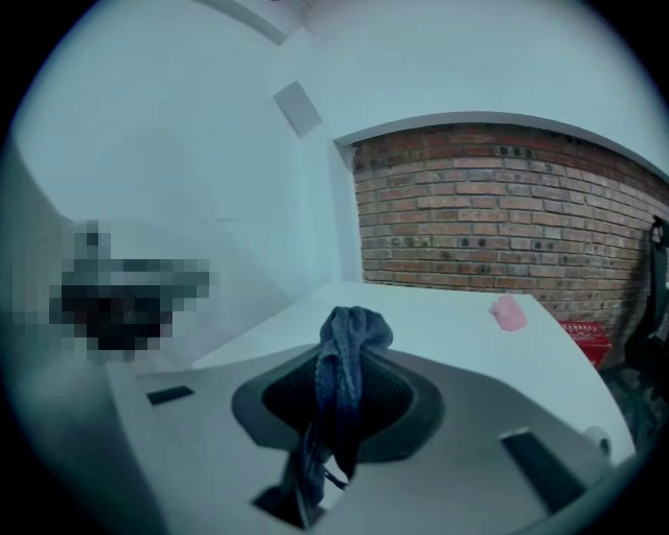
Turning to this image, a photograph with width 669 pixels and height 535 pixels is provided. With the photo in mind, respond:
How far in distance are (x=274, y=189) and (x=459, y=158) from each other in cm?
79.3

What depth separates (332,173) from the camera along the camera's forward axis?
63.5 centimetres

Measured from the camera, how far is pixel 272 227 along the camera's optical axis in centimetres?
55.4

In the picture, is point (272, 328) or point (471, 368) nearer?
point (471, 368)

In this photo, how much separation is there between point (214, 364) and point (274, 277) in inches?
14.07

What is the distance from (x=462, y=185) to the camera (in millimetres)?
540

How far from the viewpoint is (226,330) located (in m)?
0.403

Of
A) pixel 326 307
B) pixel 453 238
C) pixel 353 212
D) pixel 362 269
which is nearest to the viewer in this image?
pixel 326 307

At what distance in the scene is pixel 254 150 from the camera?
17.78 inches

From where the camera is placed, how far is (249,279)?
1.574 ft

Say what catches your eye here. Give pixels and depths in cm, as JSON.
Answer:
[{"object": "blue cloth", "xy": [347, 354], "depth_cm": 9.0}]

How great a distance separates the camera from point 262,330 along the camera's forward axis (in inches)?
15.11

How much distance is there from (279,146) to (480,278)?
1058 millimetres

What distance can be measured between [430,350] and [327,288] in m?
0.448

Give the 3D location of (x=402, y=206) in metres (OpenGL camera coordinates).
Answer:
(0.292, 0.288, -0.693)

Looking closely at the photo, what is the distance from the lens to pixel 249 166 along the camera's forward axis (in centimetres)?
44.7

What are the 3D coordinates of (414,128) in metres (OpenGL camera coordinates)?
(0.341, 0.649, -0.555)

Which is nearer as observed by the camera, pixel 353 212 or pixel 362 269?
pixel 353 212
